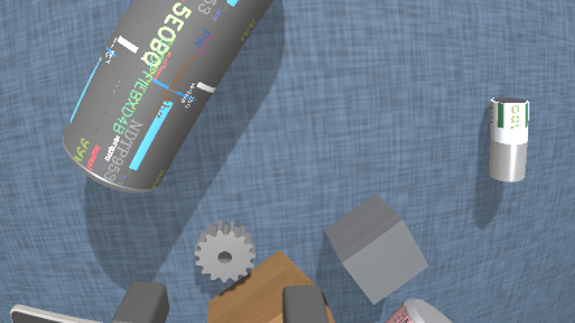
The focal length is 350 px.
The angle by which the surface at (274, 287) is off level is 90°.
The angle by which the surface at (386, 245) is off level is 0°.
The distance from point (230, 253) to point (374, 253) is 0.08 metres.
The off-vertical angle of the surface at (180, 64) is 66°.
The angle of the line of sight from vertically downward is 18°.
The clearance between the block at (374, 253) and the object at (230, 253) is 0.04 metres.
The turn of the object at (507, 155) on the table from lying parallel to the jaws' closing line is 82°.
